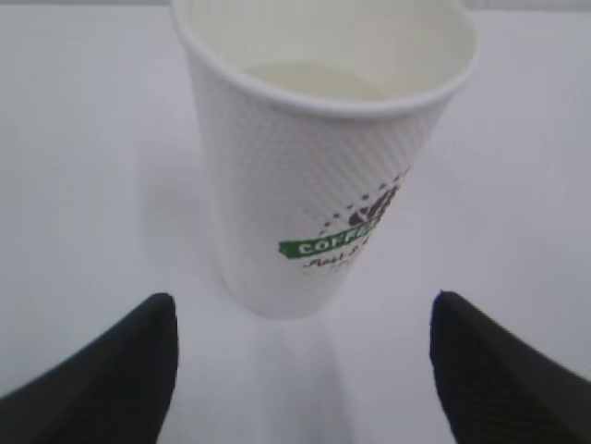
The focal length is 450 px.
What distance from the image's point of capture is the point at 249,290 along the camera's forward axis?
0.603 feet

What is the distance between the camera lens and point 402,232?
0.238 metres

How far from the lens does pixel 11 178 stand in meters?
0.230

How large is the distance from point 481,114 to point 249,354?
0.242 metres

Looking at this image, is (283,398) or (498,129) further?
(498,129)

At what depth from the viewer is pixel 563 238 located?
0.248m

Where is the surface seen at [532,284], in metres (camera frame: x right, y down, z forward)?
(0.115, 0.038, 0.223)

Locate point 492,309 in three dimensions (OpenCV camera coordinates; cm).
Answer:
(9.1, 4.7, 21.1)

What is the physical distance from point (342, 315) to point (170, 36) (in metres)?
0.255

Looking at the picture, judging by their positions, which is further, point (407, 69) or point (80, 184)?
point (80, 184)

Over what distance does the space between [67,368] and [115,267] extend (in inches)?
5.16

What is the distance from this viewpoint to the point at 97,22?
1.131 ft

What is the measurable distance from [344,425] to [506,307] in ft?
0.318

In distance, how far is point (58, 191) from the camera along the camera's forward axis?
22.8 cm

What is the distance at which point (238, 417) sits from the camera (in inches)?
6.51

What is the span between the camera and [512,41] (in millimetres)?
416

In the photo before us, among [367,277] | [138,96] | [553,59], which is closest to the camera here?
[367,277]
